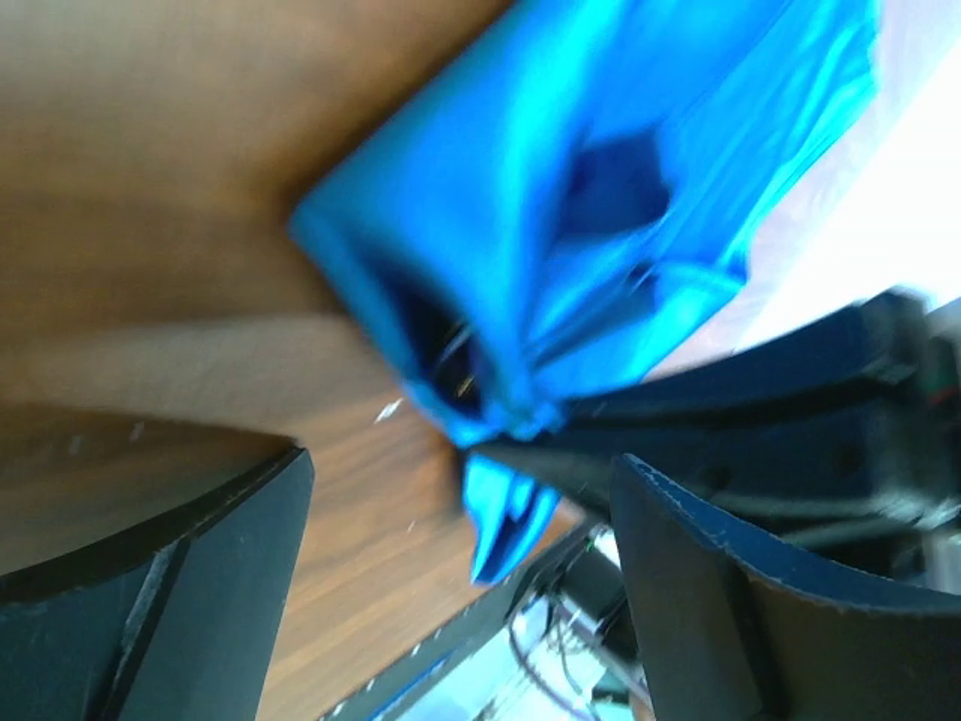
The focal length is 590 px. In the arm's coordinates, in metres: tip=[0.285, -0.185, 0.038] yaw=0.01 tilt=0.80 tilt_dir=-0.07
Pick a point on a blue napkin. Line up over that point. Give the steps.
Blue napkin: pixel (559, 165)
Going straight down, the gripper lands at: (380, 392)
Gap right in the picture: about 0.041 m
Gap up in the picture: about 0.062 m
Picture right, in the arm's axes = (cos(yaw), sin(yaw)) = (cos(0.01), sin(0.01)) = (1.000, 0.010)
Picture up, in the arm's axes = (-sin(yaw), cos(yaw)) = (-0.010, 1.000)
Move = gap right * picture right + gap up * picture up = 0.041 * (1.000, 0.010) + 0.062 * (-0.010, 1.000) = (0.040, 0.062) m
Goal = tip + move = (0.285, -0.185) + (0.040, 0.062) = (0.325, -0.123) m
Distance to move = sqrt(0.040^2 + 0.062^2) = 0.074 m
Lined up already (within 0.02 m)? 0.074 >= 0.02, so no
